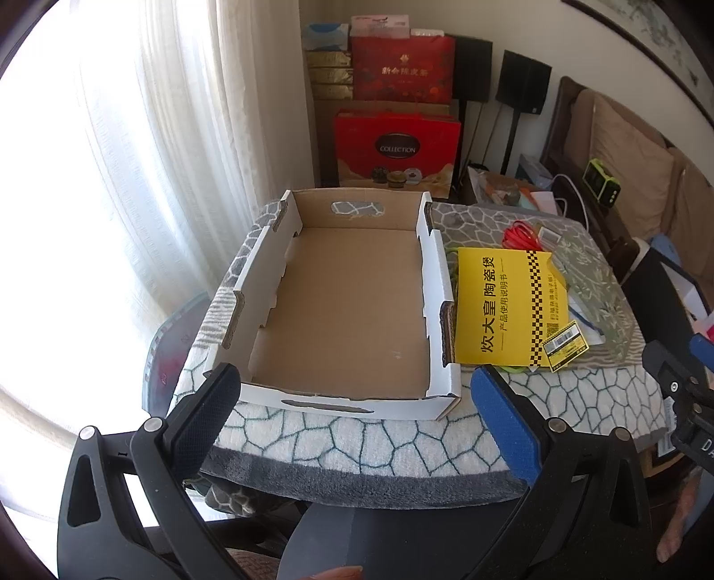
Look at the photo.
[request] depth from camera for point x=333, y=101
Options: 18.2 inches | 35.8 inches | 25.6 inches
[reply] 25.6 inches
[request] Now determine: point x=134, y=279 or point x=186, y=111, which is farther from the camera?
Options: point x=134, y=279 | point x=186, y=111
[reply] point x=134, y=279
[request] What is the distance between the camera and point x=127, y=381?
Options: 52.0 inches | 26.6 inches | 13.6 inches
[reply] 13.6 inches
[request] Which one's further back, point x=465, y=68 or point x=440, y=296?
Options: point x=440, y=296 | point x=465, y=68
[reply] point x=465, y=68
